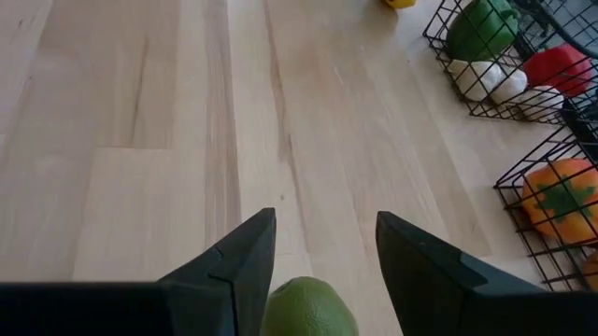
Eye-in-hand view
- If the camera may only move in a straight line, which of the green fruit near [308, 312] or the whitish garlic bulb near [540, 103] is the shorter trip to bump?
Options: the green fruit | the whitish garlic bulb
- the green fruit
- If the whitish garlic bulb near [540, 103] is going to bump into the green fruit near [308, 312] by moving sideways, it has to move which way in the picture, right or left?
Options: right | left
- left
- If the green fruit near [308, 312] is nudged a bit to the left in the camera view, does the horizontal gap between it and the whitish garlic bulb near [540, 103] shrink?
Options: no | yes
- no
- With focus locked on the green fruit near [308, 312], does the whitish garlic bulb near [540, 103] sit in front of the focus or behind the focus?
Options: behind the focus | in front of the focus
- behind the focus
- In a coordinate system for this image where y increases upward, would the green fruit near [308, 312] get a higher y value than the whitish garlic bulb near [540, 103]?
Options: no | yes
- no
